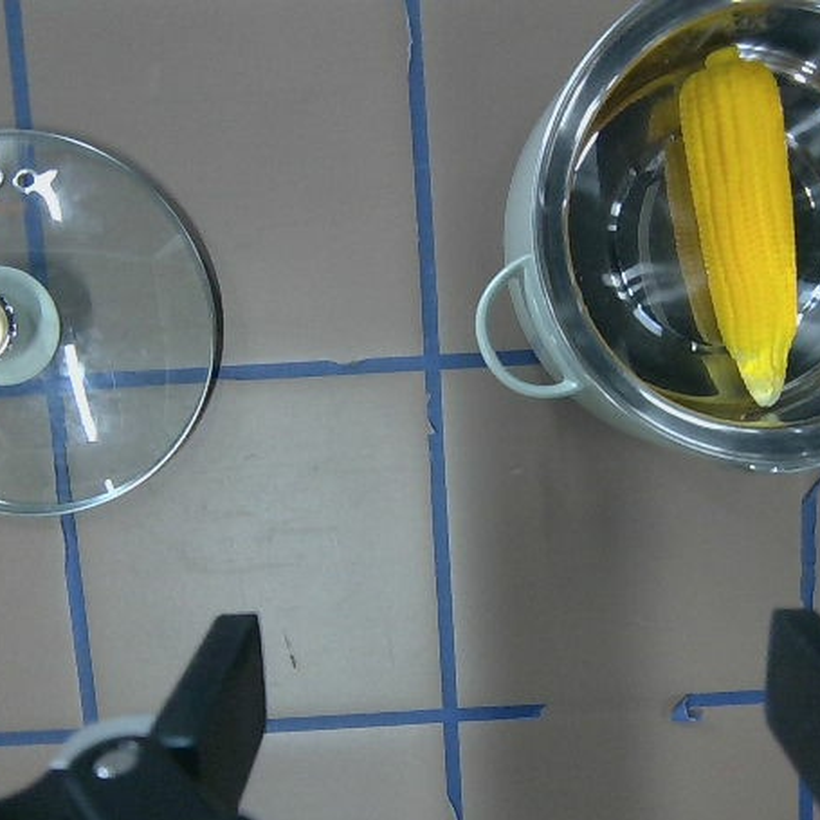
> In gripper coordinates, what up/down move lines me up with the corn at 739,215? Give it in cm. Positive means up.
9.0
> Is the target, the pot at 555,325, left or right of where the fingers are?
right
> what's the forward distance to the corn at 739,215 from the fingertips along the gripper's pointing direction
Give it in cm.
30.0
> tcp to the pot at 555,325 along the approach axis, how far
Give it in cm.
24.5
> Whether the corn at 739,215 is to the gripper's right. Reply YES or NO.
YES
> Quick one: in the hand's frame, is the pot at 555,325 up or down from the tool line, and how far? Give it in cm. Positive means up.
3.8
